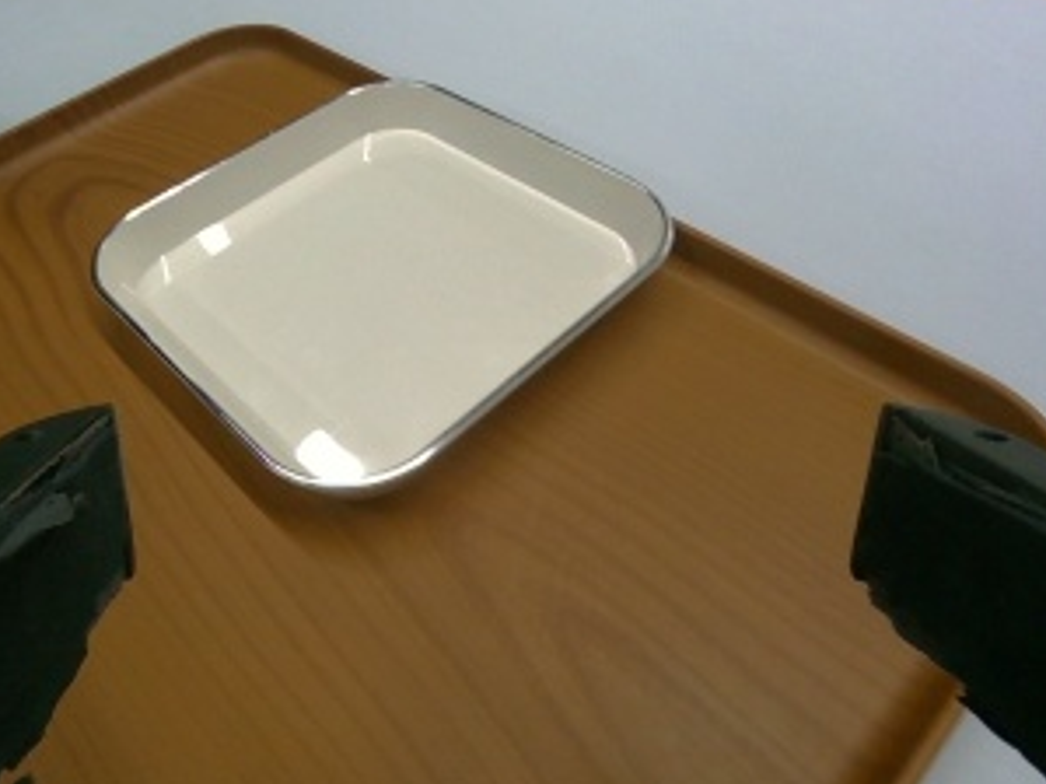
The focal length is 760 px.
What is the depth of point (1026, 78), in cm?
29.2
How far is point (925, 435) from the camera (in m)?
0.081
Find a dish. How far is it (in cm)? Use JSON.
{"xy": [358, 278], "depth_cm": 26.0}
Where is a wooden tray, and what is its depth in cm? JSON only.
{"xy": [571, 628], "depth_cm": 17.9}
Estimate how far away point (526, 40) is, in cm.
35.5
